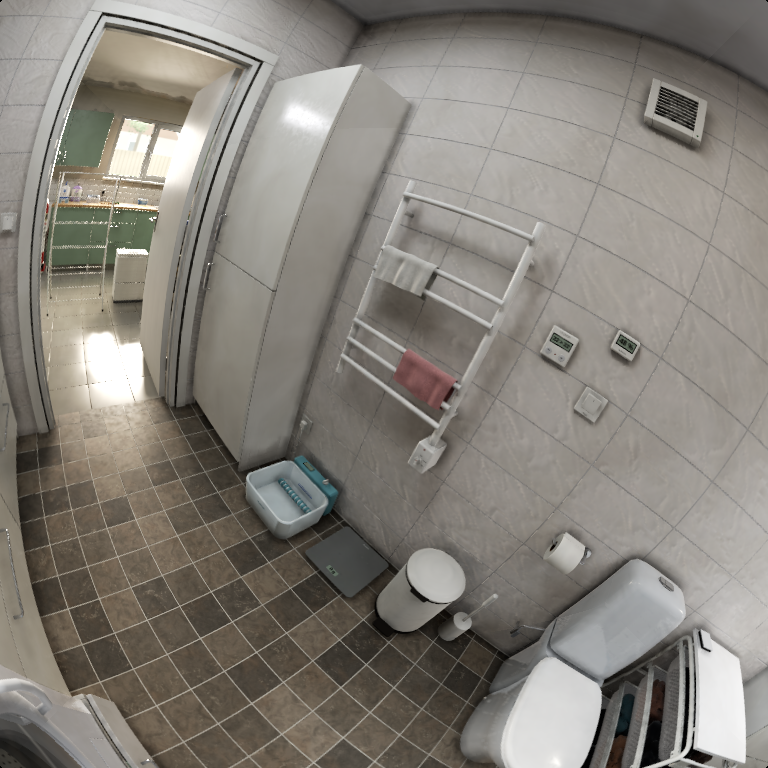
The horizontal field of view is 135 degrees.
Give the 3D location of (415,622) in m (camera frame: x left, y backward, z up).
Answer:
(-0.125, -1.055, -0.949)

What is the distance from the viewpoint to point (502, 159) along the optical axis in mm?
894

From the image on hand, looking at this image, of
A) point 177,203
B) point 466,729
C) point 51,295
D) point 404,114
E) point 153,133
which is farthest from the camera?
point 153,133

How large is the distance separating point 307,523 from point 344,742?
1006 mm

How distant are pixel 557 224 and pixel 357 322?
80.3cm

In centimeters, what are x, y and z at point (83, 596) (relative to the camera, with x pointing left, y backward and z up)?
(111.2, -64.7, -78.6)

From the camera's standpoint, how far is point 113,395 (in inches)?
61.89

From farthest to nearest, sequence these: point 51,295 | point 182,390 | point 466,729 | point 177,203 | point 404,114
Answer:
1. point 51,295
2. point 182,390
3. point 177,203
4. point 404,114
5. point 466,729

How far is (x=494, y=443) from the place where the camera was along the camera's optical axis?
1077 millimetres

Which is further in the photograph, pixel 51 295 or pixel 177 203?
pixel 51 295

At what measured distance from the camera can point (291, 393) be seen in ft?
5.20

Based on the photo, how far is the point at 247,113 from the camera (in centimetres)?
109.5

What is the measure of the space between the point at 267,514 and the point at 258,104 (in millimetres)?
1979

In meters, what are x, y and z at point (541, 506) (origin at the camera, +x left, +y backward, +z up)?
(-0.548, -0.990, -0.426)

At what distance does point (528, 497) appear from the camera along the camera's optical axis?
3.338 feet

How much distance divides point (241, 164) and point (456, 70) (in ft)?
3.58

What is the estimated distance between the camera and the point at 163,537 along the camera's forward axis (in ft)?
3.49

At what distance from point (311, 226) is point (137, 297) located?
279.8 centimetres

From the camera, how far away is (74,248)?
2505 millimetres

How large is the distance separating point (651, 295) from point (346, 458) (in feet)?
4.60

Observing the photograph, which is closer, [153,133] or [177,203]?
[177,203]

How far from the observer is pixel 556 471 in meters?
0.95

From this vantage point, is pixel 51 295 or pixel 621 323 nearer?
pixel 621 323
